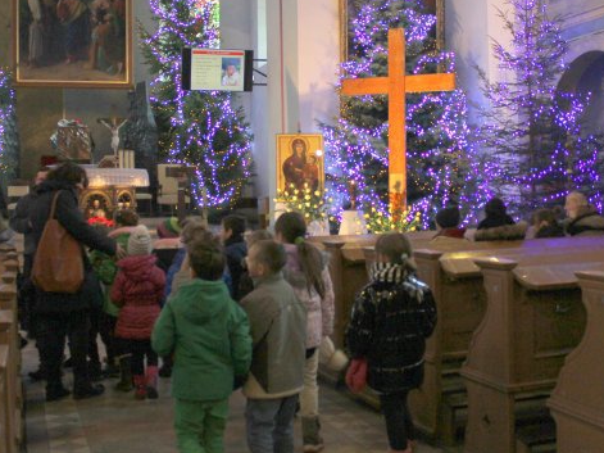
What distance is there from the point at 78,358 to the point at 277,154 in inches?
328

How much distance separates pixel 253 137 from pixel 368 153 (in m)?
6.57

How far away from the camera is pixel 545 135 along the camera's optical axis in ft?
43.2

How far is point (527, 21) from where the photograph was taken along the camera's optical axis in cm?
1313

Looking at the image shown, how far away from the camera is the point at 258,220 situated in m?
18.4

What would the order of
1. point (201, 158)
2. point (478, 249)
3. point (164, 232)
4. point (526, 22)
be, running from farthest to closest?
1. point (201, 158)
2. point (526, 22)
3. point (164, 232)
4. point (478, 249)

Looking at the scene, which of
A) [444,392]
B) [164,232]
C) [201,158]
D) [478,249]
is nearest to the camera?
[444,392]

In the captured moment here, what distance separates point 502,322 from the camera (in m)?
4.21

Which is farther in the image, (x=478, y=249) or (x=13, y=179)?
(x=13, y=179)

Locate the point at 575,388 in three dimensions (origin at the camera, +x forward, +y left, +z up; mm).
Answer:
(3714, -1197, -708)

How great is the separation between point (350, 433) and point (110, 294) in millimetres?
2007

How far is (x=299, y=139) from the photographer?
46.2 feet

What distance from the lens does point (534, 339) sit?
4258 millimetres

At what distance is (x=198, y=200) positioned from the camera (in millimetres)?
19332

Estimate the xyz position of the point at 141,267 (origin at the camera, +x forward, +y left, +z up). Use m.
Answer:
(5.86, 1.08, -0.28)

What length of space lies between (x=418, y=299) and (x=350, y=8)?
1221cm

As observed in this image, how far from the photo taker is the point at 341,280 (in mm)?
6277

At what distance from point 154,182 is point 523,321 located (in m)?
17.0

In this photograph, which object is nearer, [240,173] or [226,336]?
[226,336]

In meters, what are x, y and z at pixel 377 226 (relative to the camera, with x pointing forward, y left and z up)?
(13.02, -1.15, 0.00)

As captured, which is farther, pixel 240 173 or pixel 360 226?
pixel 240 173

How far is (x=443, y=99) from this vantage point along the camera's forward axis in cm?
1482

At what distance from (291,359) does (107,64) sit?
14.7 metres
